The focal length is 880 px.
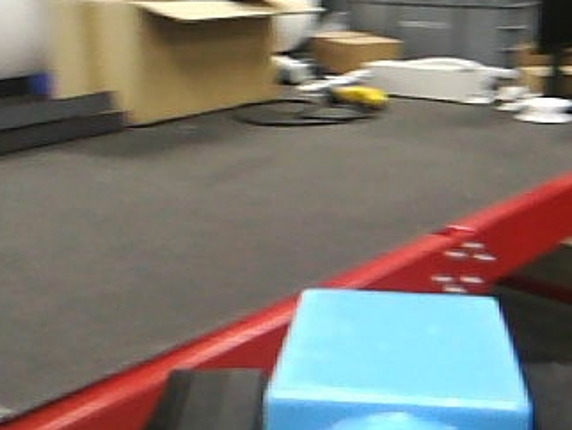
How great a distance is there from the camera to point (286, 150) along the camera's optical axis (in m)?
1.584

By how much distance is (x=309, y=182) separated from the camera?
138.3 cm

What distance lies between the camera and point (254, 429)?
10.3 cm

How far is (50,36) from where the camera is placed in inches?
71.59

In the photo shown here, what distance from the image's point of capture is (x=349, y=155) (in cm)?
152.5

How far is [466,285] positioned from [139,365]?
1.584 feet

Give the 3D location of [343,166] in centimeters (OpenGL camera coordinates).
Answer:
(9.6, 8.2, -146.4)

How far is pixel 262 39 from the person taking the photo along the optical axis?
194.4 cm

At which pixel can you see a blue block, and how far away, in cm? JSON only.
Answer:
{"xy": [393, 384], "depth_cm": 10.2}

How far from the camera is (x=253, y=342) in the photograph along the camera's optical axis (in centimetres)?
90.0

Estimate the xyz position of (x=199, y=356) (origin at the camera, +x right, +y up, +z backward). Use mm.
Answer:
(-81, -135, -861)

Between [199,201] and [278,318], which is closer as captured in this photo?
[278,318]

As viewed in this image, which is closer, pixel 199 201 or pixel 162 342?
pixel 162 342

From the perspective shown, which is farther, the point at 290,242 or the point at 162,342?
the point at 290,242

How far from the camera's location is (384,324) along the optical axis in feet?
0.385

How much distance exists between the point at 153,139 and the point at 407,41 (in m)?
0.964

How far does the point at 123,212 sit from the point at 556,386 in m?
1.208

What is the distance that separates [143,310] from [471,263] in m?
0.446
